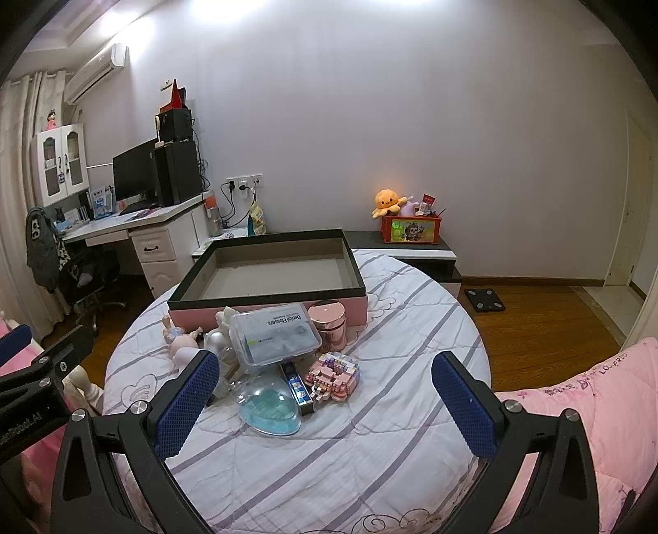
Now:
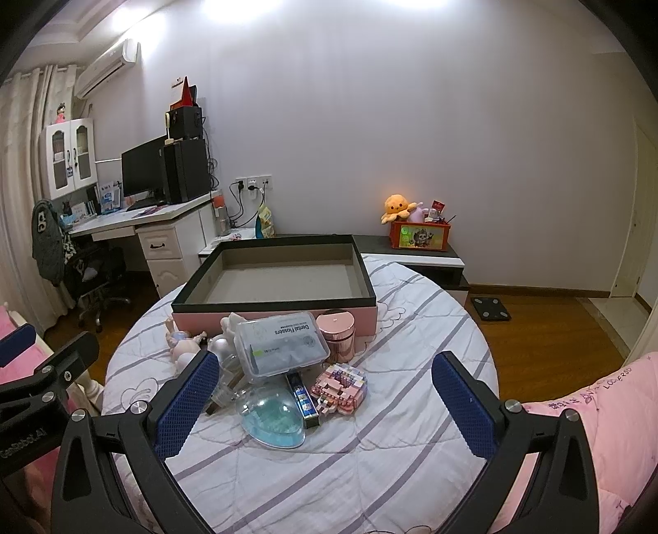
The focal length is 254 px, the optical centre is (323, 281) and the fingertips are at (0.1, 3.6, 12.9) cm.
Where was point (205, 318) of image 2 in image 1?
[200, 314]
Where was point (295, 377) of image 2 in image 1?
[290, 367]
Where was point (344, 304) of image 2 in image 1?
[334, 294]
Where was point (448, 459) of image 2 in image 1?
[443, 441]
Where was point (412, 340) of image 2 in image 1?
[403, 328]
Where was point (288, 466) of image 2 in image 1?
[284, 453]
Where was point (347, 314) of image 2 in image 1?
[337, 304]
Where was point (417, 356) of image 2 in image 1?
[408, 343]
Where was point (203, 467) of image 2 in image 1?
[202, 457]
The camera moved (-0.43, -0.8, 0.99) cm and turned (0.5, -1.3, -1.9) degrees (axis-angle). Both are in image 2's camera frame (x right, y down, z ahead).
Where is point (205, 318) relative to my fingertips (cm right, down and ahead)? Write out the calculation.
In image 1: (200, 314)
Lens distortion: small
Without the rotation = (200, 314) rotated by (-0.5, 1.3, 1.9) degrees = (206, 312)
Disparity in y = 312 - 318 = -6 px, too small to triangulate
Depth ≈ 31.5 cm
Right of the camera ≈ -16.0 cm
Down from the camera ≈ 5.0 cm
Offset = (right, down, depth) - fingertips = (-16.0, 5.0, 31.5) - (0.1, 3.6, 12.9) = (-16.1, 1.4, 18.6) cm
Would the fingertips close on that exact spot? no
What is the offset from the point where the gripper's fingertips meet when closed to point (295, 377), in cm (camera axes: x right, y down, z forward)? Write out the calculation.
In image 1: (290, 367)
Lens distortion: too large to triangulate
Depth ≈ 25.8 cm
Right of the camera ≈ -3.0 cm
Down from the camera ≈ 10.3 cm
Offset = (right, down, depth) - fingertips = (-3.0, 10.3, 25.8) - (0.1, 3.6, 12.9) = (-3.1, 6.7, 12.9) cm
Would the fingertips close on that exact spot? no
